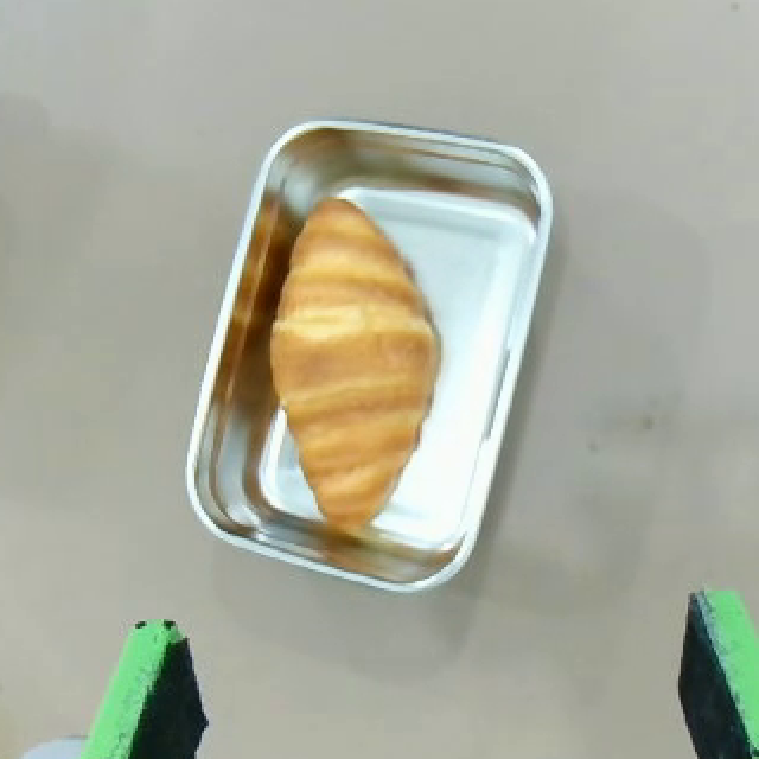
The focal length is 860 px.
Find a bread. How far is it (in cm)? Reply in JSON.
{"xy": [352, 340], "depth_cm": 35.1}
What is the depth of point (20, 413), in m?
0.444
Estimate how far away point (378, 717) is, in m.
0.390
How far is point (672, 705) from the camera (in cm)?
36.0
